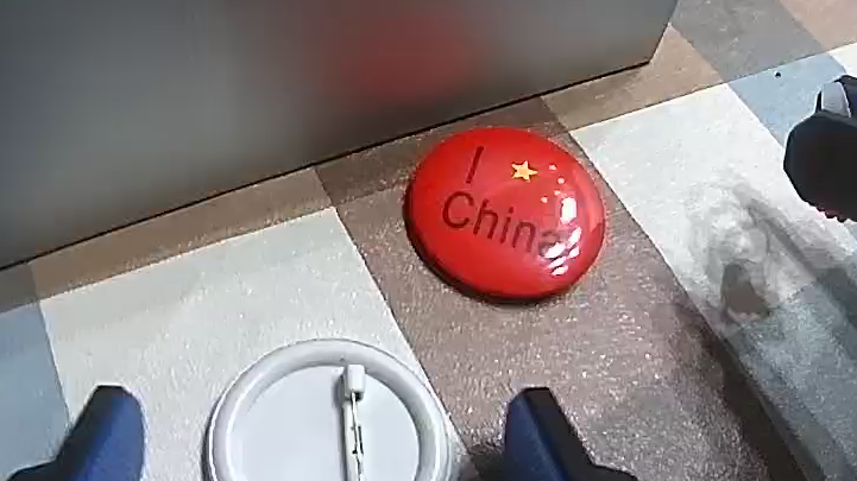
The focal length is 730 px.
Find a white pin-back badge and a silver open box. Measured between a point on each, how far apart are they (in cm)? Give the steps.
White pin-back badge: at (327, 469), depth ≈ 12.0 cm
Silver open box: at (272, 38), depth ≈ 12.6 cm
Difference in the image plane ≈ 7.5 cm
Depth difference = 12.6 − 12.0 = 0.6 cm
Distance = √(difference in the image plane² + depth difference²) = √(7.5² + 0.6²) = 7.5 cm
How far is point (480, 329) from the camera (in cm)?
14.0
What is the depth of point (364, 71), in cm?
14.5
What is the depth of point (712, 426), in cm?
12.9
